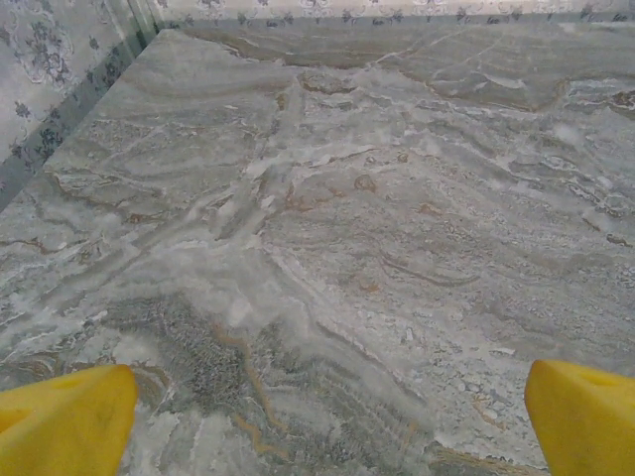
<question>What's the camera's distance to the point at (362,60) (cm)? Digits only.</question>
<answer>33.8</answer>
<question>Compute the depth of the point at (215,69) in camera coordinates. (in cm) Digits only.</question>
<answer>35.0</answer>
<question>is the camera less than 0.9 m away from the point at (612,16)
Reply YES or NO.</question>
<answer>YES.</answer>
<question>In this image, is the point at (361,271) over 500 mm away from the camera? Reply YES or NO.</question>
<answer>NO.</answer>
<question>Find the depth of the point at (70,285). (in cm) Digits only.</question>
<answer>21.4</answer>
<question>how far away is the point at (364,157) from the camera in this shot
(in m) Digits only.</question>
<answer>0.259</answer>
